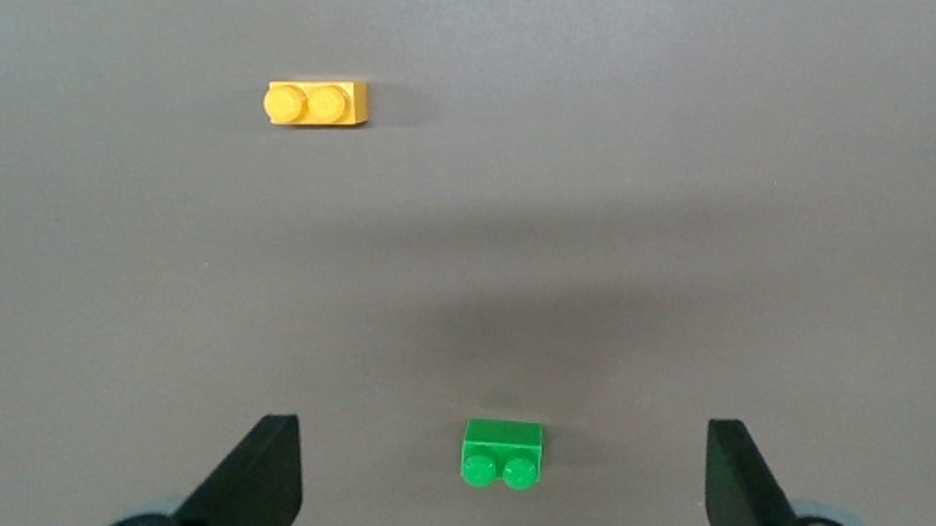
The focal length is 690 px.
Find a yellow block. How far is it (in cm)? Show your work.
Pixel: (317, 103)
Edge pixels: (316, 82), (316, 127)
Size in the image = 127 − 82 = 45 px
True size ≈ 3.2 cm
Distance from the camera = focal length × true size ÷ size in the image = 690 × 3.2 ÷ 45 = 49.1 cm
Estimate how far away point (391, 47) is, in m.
0.537
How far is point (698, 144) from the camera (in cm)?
55.1
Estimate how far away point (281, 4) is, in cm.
53.1
